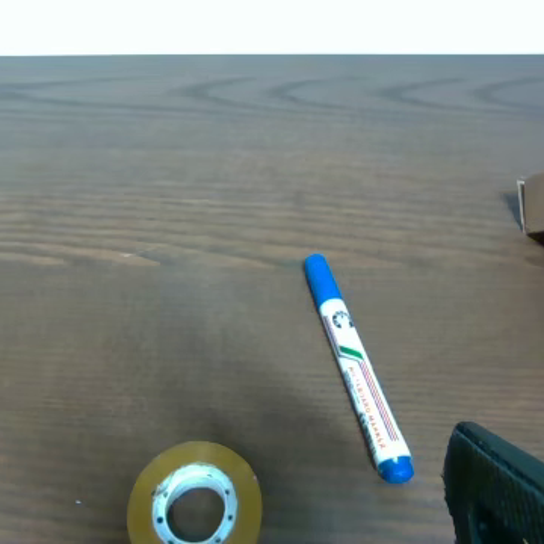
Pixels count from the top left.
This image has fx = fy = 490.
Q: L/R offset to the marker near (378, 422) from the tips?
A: 7.9cm to the right
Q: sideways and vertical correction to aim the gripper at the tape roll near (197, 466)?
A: 0.6cm to the left / 9.9cm down
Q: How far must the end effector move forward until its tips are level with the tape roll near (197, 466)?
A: approx. 8.5cm
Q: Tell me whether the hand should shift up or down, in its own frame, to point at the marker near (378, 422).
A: down
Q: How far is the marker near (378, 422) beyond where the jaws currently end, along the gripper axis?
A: approx. 10.6cm
